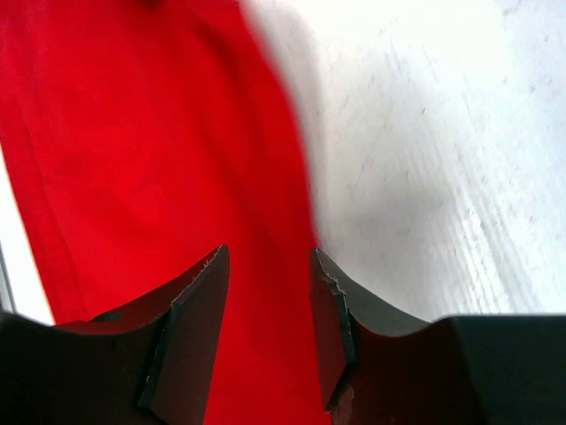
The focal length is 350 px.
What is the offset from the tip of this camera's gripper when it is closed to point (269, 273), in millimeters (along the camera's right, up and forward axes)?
(-2, -16, 55)

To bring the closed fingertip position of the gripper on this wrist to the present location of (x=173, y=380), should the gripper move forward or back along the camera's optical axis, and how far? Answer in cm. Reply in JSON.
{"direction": "back", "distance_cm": 7.5}

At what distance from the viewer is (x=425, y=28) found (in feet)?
0.632

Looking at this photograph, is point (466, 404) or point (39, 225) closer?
point (466, 404)

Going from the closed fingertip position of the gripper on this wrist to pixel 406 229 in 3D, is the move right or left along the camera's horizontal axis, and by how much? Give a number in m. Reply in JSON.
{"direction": "right", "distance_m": 0.076}

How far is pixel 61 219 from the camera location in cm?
27.2

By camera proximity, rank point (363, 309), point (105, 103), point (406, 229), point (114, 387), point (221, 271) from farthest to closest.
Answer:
point (105, 103), point (406, 229), point (221, 271), point (363, 309), point (114, 387)

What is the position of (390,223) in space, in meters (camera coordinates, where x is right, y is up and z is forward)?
(0.062, -0.003, 0.200)

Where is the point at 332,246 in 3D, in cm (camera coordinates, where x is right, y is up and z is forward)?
(3.0, -1.8, 21.3)

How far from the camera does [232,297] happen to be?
211 millimetres

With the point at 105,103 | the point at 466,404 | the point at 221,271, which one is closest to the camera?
the point at 466,404

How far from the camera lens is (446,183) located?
0.620 ft

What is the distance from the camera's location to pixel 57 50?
0.256 meters

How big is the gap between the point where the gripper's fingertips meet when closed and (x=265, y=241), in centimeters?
5.7

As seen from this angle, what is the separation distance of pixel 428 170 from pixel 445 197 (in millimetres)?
18

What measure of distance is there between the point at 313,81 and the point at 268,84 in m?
0.029

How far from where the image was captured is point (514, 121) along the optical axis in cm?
17.7

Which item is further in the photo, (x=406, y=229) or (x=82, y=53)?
(x=82, y=53)

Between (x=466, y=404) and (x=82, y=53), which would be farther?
(x=82, y=53)

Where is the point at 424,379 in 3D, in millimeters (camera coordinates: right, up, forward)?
(15, -18, 37)

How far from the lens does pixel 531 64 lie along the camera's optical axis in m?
0.174

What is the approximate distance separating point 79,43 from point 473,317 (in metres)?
0.304

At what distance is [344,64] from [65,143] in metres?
0.212

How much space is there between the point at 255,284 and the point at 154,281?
81 millimetres

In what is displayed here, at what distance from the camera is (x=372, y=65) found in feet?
0.667

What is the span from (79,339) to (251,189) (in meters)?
0.169

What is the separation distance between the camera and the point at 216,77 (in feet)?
0.710
